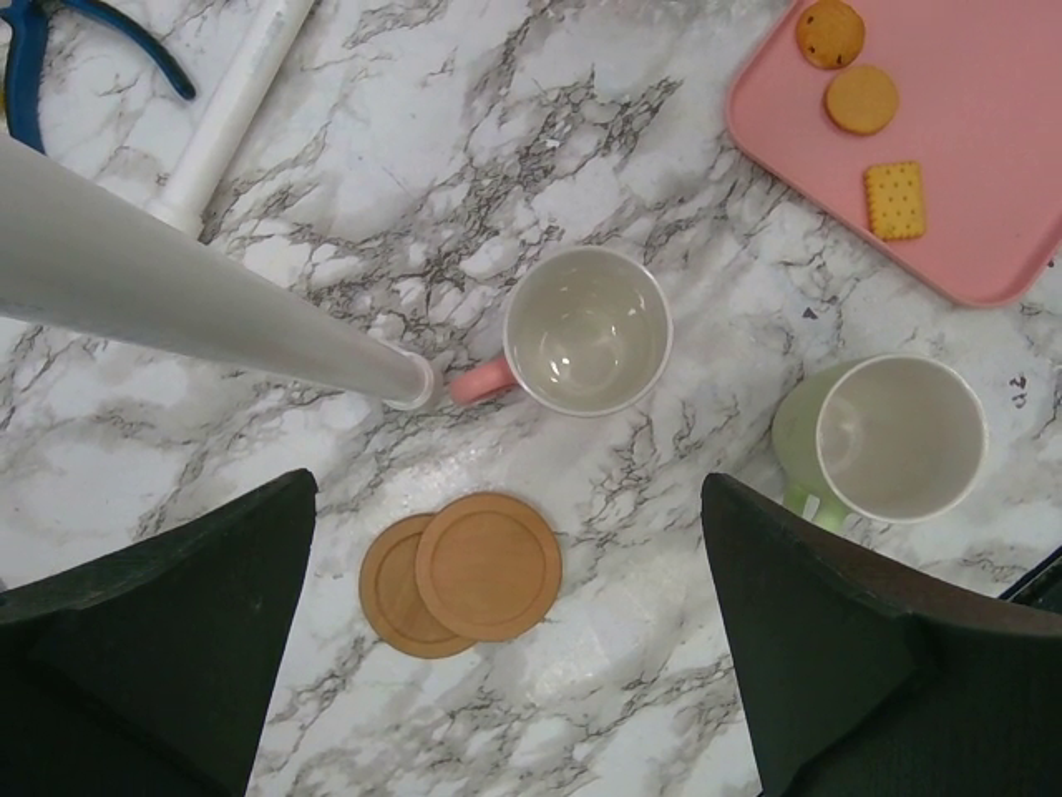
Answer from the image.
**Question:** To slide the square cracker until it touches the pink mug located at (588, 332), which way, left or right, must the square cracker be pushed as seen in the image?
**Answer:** Left

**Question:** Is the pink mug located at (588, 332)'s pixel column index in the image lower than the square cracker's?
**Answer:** Yes

